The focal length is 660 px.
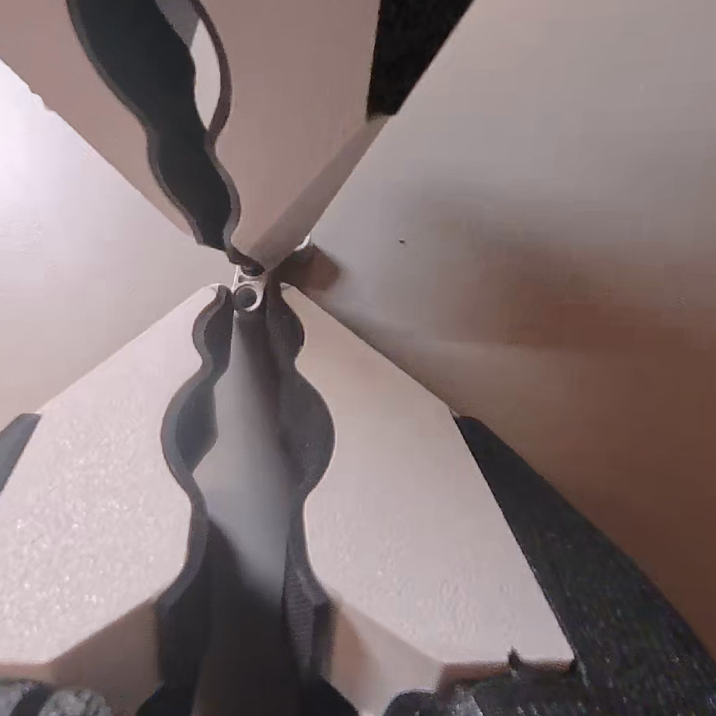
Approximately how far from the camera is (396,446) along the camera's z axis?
9.3 centimetres

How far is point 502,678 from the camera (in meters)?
0.067

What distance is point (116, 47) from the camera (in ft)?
0.292

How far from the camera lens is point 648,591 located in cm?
7.8

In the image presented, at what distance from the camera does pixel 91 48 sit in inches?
3.32

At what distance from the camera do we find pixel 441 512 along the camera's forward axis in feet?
0.275

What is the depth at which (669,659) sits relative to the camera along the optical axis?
0.233ft

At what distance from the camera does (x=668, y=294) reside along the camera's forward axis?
0.155 m

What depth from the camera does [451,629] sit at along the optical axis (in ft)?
0.229
